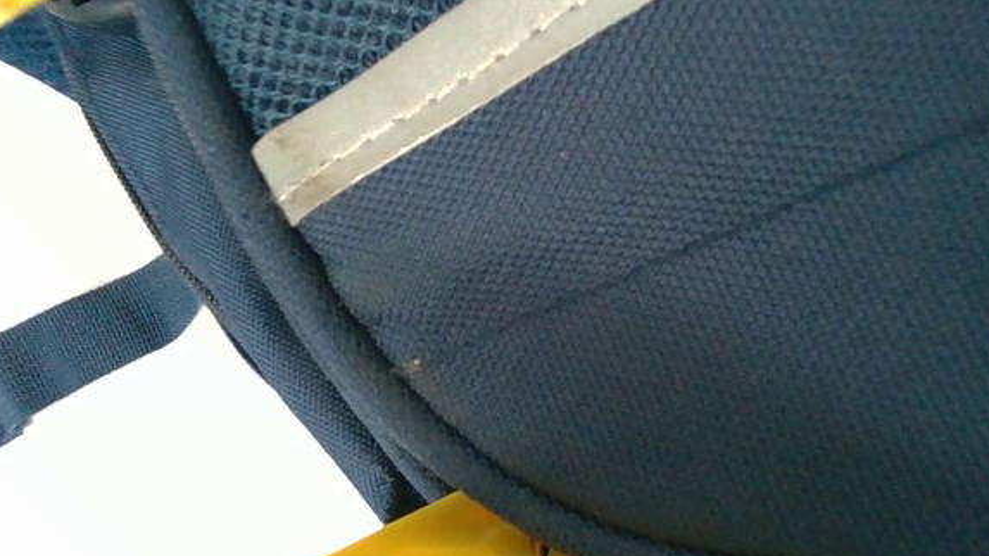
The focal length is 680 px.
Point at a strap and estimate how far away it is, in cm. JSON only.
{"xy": [73, 344], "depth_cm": 19.8}
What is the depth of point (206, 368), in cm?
19.9
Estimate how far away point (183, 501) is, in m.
0.20
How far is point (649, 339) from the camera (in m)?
0.06
